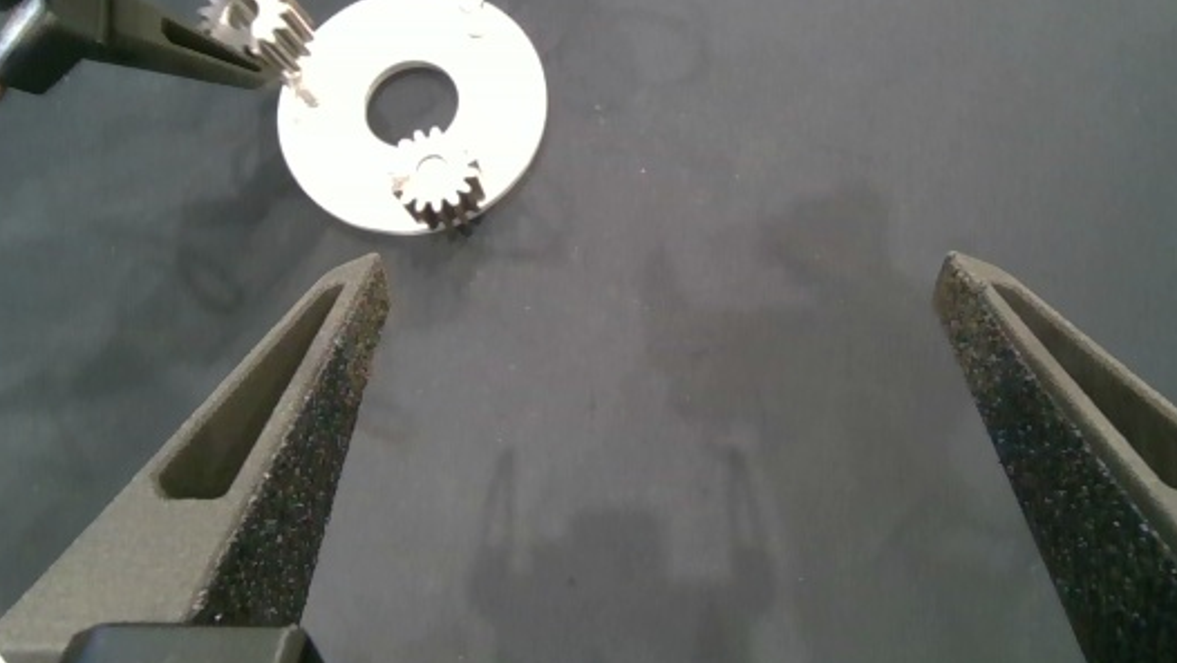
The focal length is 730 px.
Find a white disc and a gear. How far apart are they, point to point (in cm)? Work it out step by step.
White disc: at (417, 27), depth ~ 38.6 cm
Gear: at (437, 187), depth ~ 33.1 cm
Gap in the image plane ~ 9.7 cm
Depth gap = 38.6 - 33.1 = 5.5 cm
Distance = sqrt(gap in the image plane**2 + depth gap**2) = sqrt(9.7**2 + 5.5**2) = 11.2 cm
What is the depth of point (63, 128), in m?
0.39
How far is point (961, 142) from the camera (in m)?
0.36
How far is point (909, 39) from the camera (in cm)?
37.8
